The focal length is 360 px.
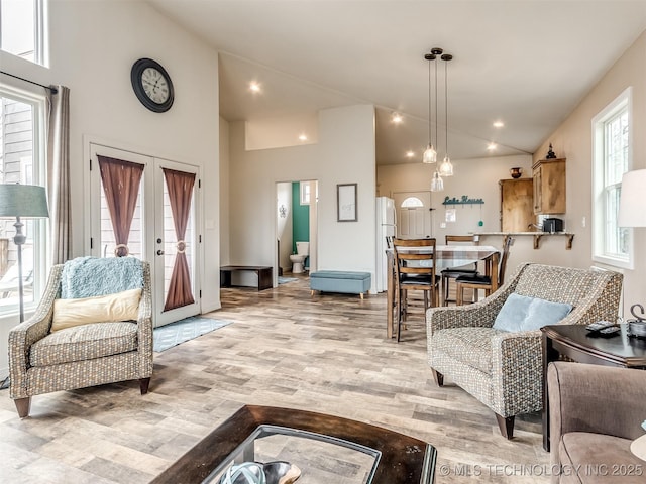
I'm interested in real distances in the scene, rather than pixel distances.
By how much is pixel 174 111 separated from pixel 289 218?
5855mm

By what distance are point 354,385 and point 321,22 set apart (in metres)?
3.51

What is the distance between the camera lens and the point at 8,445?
1.88 m

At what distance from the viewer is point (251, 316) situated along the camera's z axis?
471 cm

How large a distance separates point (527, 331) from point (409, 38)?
3092 millimetres

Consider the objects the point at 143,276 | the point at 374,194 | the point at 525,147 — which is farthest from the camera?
the point at 525,147

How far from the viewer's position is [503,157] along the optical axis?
327 inches

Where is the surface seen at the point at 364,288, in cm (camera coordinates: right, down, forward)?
(68, 77, 584)

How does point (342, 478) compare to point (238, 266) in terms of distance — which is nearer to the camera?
point (342, 478)

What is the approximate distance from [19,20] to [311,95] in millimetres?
3925

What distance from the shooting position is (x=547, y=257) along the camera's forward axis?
17.9 feet

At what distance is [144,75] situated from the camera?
13.0 feet

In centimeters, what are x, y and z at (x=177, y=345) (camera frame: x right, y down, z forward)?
(-143, 102, 352)

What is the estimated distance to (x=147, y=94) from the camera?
400 centimetres

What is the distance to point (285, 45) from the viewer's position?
14.7 ft

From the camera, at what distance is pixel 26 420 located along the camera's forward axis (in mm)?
2121

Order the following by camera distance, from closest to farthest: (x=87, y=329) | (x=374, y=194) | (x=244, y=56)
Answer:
(x=87, y=329) → (x=244, y=56) → (x=374, y=194)

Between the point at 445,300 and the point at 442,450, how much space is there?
2824 mm

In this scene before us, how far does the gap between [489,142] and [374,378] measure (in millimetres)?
6324

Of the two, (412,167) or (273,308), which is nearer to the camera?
(273,308)

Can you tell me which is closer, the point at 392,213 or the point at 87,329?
the point at 87,329

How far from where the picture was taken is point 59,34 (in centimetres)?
313

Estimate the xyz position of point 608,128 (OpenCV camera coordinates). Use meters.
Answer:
(3.15, -1.25, 3.95)
